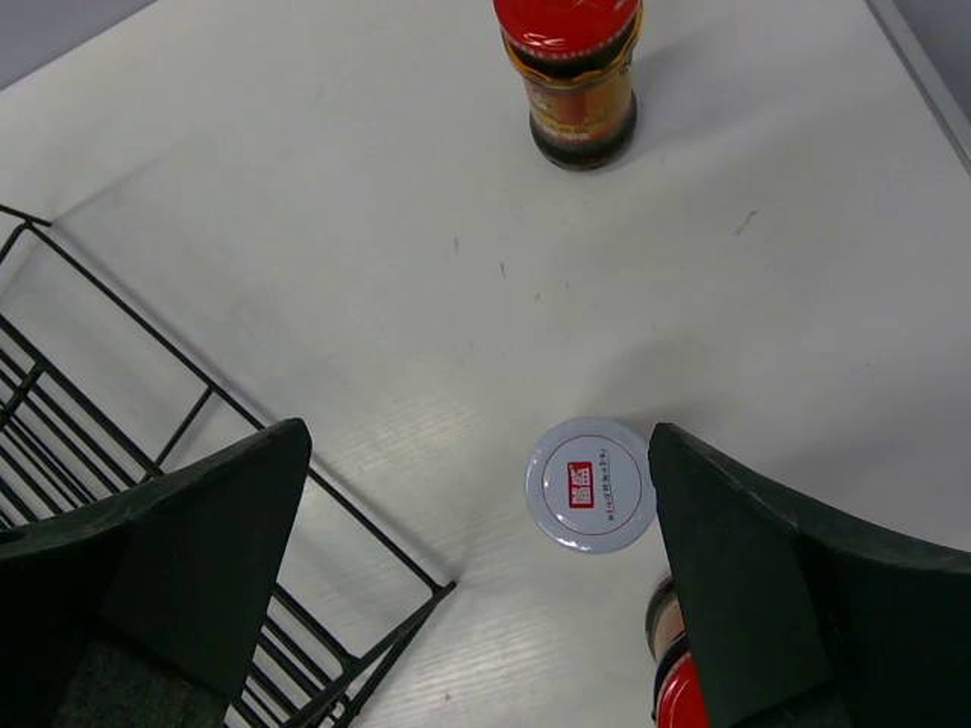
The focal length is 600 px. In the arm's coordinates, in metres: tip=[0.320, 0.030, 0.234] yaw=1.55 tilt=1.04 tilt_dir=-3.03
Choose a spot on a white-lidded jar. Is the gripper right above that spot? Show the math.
White-lidded jar: at (592, 486)
Going straight down, the gripper lands at: (556, 441)
Gap right in the image: about 0.015 m
Gap up in the image: about -0.020 m
Image right, in the arm's axes = (cos(yaw), sin(yaw)) = (cos(1.55), sin(1.55)) = (0.021, 1.000)
Image up, in the arm's axes = (-sin(yaw), cos(yaw)) = (-1.000, 0.021)
Move = gap right * image right + gap up * image up = 0.015 * (0.021, 1.000) + (-0.020) * (-1.000, 0.021) = (0.020, 0.015) m
New position = tip + move = (0.320, 0.030) + (0.020, 0.015) = (0.340, 0.045) m
Length of the move = sqrt(0.020^2 + 0.015^2) = 0.025 m
Lined up (within 0.02 m)? 0.025 >= 0.02, so no
